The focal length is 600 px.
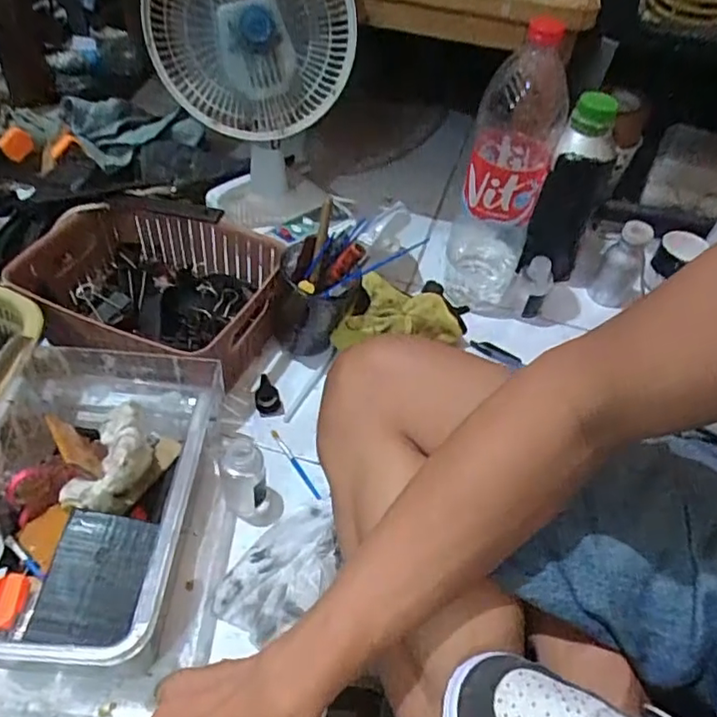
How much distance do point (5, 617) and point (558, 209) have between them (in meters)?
0.68

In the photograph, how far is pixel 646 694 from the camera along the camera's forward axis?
374mm

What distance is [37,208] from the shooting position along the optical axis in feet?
2.19

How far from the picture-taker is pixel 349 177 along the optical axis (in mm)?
988

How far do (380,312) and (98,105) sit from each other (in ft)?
1.68

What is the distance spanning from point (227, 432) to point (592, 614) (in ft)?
1.23

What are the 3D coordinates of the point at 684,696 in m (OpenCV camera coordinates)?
(0.201, 0.209, 0.367)

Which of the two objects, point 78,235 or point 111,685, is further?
point 78,235

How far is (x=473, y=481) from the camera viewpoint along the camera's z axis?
339 mm

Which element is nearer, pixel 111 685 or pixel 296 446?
pixel 111 685

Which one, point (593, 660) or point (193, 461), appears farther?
point (193, 461)

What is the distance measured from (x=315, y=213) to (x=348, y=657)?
0.55m

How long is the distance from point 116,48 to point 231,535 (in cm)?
90.9

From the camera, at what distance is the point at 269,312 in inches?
25.27

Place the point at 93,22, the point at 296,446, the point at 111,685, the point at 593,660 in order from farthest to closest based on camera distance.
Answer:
the point at 93,22
the point at 296,446
the point at 111,685
the point at 593,660

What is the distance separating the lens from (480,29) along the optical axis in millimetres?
657

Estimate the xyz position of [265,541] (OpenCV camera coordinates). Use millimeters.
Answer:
(-80, 158, 515)

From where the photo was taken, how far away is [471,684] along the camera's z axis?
0.34 metres

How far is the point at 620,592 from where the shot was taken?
1.249 ft

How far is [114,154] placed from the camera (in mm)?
818

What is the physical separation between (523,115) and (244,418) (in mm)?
430

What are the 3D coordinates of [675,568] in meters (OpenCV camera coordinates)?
(0.202, 0.133, 0.378)

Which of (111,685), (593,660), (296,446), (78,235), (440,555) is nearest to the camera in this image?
(440,555)
